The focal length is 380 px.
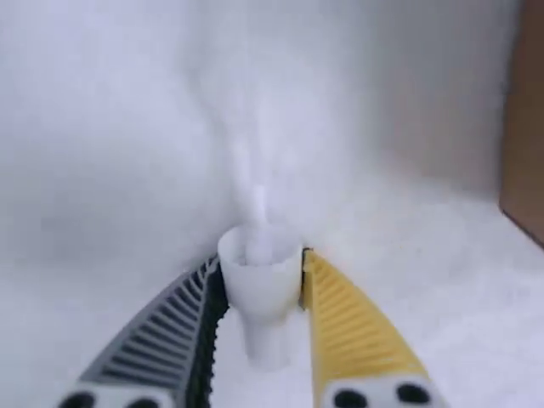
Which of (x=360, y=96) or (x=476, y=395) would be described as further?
(x=476, y=395)

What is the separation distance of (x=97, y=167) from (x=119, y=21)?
0.151ft

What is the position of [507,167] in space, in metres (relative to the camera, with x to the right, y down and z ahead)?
(0.070, -0.011, 0.115)

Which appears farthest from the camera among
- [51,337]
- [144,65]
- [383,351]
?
[51,337]

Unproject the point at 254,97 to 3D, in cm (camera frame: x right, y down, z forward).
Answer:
(-0.6, -3.3, 11.8)

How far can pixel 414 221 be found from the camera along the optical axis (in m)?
0.134

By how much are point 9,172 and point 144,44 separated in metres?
0.064

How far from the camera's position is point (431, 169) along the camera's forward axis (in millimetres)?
126

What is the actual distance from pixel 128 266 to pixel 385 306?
99mm

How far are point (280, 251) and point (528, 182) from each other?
0.235ft

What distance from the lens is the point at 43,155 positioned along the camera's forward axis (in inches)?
4.96

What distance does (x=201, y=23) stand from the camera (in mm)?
110

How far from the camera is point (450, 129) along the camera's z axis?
4.74 inches

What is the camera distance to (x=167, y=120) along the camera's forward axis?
0.121 m

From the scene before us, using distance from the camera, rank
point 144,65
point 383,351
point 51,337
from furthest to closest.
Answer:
point 51,337 > point 144,65 > point 383,351

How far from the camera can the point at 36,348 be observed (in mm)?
159

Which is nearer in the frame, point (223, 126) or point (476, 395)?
point (223, 126)

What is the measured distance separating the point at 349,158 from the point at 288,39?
0.135 ft

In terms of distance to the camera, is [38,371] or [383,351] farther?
[38,371]

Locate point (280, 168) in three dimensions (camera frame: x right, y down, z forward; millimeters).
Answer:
(2, -12, 128)

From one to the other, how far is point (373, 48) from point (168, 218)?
0.284ft

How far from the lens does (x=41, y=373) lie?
6.52 inches

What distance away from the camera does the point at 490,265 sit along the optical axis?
13.9 cm
